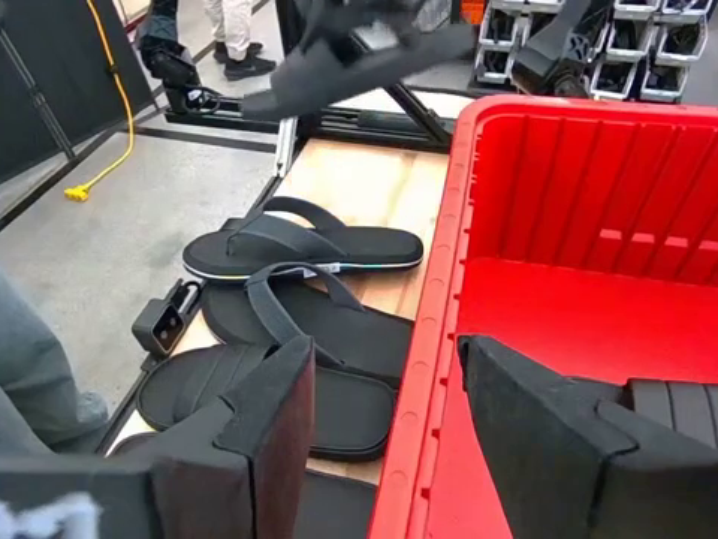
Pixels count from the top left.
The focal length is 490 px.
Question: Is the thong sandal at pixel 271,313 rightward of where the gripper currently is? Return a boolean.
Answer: false

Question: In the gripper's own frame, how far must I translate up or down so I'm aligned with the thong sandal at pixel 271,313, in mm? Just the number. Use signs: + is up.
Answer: -165

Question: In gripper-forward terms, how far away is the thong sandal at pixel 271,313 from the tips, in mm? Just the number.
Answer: 369

